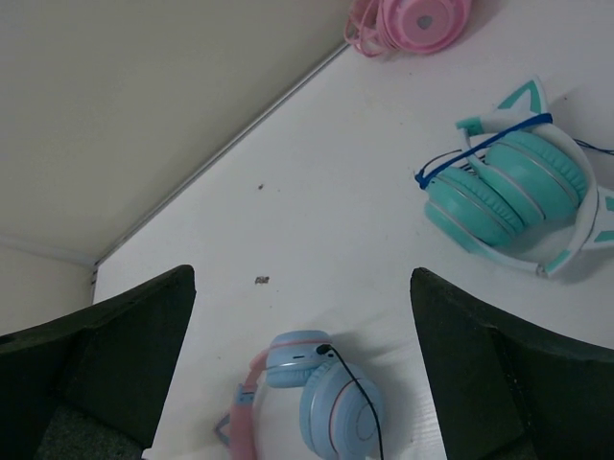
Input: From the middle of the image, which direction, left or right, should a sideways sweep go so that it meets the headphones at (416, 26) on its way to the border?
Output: right
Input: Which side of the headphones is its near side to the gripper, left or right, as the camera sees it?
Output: left
